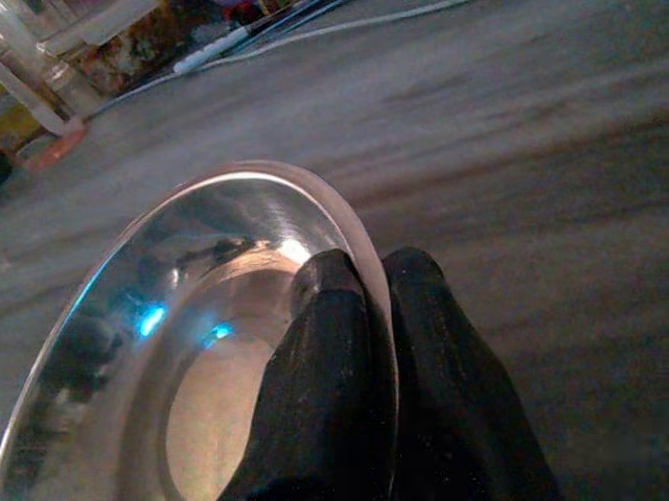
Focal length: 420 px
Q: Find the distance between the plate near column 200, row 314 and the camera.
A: The camera is 6.6 inches from the plate near column 200, row 314.
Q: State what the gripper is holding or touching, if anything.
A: The gripper is holding the rim of a shiny metal bowl.
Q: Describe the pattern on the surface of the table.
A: streaky, wood-grain-like bands
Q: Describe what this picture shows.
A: A gripper with two black fingers pinches the rim of a shiny metal bowl over a grey streaked surface, with a pale cable and assorted clutter in the background.
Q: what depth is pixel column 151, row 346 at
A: Depth: 6.5 inches.
